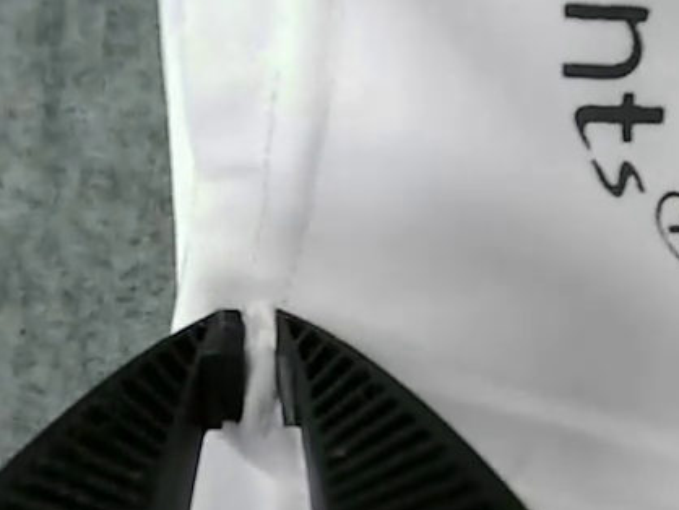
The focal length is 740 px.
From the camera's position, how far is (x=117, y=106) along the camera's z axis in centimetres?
11.3

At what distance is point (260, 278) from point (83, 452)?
42 mm

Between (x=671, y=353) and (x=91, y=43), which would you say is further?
(x=671, y=353)

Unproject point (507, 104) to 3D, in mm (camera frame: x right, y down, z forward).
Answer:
(26, -23, 117)

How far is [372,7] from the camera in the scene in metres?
0.110

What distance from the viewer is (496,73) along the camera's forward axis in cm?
11.5

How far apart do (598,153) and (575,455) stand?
55 millimetres

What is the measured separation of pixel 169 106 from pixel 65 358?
0.156ft

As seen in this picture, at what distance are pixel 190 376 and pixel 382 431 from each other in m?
0.029

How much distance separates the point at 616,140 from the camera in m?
0.120

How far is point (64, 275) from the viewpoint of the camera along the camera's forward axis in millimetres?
121

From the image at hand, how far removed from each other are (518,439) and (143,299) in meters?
0.071

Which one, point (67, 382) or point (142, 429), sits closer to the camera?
point (142, 429)

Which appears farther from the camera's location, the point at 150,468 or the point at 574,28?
the point at 574,28

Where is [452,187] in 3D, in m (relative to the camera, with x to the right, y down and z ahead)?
(0.018, -0.011, 0.120)

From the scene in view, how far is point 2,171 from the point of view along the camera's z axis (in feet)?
0.377

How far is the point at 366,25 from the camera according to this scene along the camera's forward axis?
4.36 inches

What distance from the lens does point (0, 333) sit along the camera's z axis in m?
0.123

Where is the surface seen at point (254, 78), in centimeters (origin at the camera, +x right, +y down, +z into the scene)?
(-1.3, -2.7, 11.2)

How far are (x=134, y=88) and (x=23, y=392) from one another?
5.7cm

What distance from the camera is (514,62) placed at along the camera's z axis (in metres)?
0.115
